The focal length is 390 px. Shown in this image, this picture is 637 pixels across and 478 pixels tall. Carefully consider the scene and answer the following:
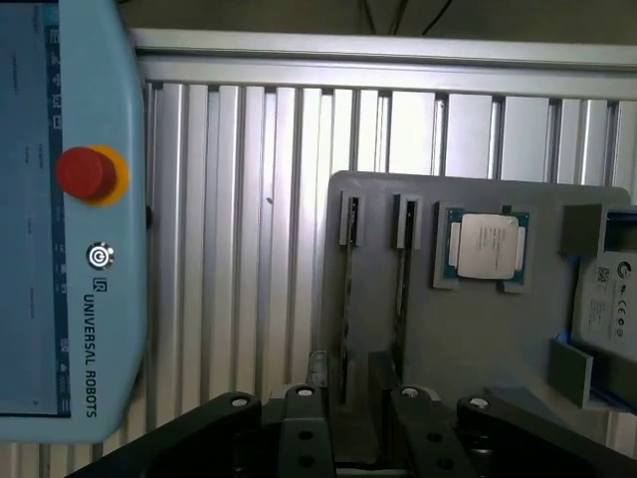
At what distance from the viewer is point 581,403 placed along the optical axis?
0.236 metres

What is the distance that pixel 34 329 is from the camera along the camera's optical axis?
0.818 feet

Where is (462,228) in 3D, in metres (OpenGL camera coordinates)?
(0.094, 0.010, -0.255)

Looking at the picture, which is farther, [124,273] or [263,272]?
[263,272]

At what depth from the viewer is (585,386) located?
0.234 meters

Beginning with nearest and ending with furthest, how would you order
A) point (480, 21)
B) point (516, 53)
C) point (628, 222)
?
point (628, 222)
point (516, 53)
point (480, 21)

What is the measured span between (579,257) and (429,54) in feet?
0.568

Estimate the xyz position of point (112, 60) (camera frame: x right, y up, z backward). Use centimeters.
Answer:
(-12.2, 10.9, -23.1)

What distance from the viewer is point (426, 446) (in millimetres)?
78

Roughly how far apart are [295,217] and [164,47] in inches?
5.86

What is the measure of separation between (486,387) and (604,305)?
9.2cm

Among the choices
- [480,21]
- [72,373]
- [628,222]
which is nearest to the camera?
[628,222]

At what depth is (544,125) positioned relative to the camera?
27.0cm

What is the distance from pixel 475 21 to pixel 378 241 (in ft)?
3.361

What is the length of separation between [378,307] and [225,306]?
0.109 m

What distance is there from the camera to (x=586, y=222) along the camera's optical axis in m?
0.242

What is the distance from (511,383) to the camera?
273 mm

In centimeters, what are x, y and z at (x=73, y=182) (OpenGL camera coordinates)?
(-13.6, 3.4, -21.6)

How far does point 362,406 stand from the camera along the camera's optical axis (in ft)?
0.899

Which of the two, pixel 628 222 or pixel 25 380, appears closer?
pixel 628 222

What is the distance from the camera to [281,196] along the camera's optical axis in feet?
0.911

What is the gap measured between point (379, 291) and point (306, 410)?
181 millimetres
